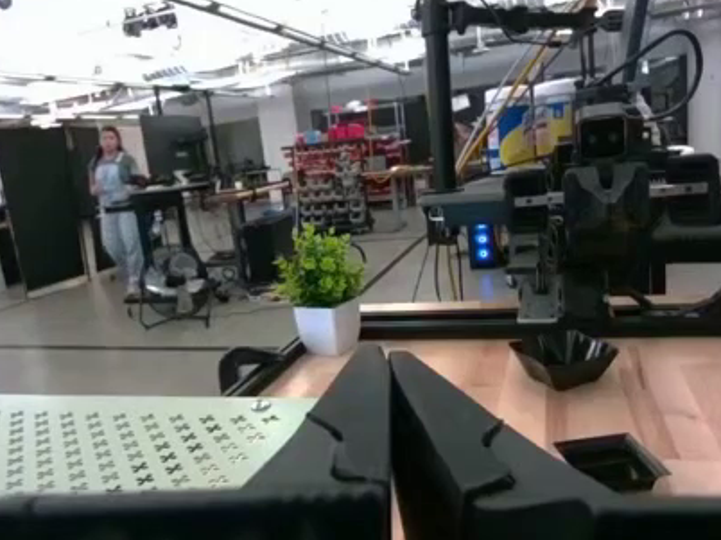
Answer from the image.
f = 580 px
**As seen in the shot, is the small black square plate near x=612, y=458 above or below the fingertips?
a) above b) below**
b

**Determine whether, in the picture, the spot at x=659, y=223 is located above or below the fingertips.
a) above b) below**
a

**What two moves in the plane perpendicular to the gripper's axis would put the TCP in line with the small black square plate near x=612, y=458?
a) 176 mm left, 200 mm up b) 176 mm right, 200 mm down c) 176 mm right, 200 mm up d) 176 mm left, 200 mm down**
b

